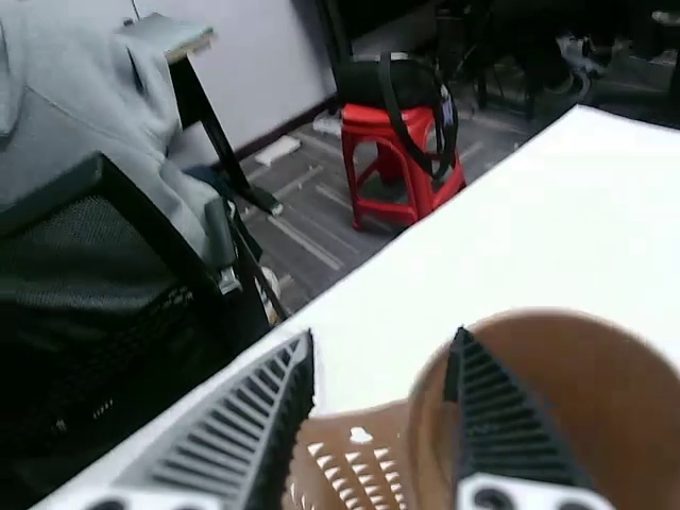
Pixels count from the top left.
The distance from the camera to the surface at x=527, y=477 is three inches.
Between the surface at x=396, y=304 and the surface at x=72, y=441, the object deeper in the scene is the surface at x=72, y=441.
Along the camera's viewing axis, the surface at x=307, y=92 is eighty-one inches out.
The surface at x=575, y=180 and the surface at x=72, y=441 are thirty-one inches apart.
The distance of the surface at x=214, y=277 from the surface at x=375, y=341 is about fourteen inches.
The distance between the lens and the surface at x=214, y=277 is twenty-eight inches.
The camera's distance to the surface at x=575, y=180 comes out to twenty inches.
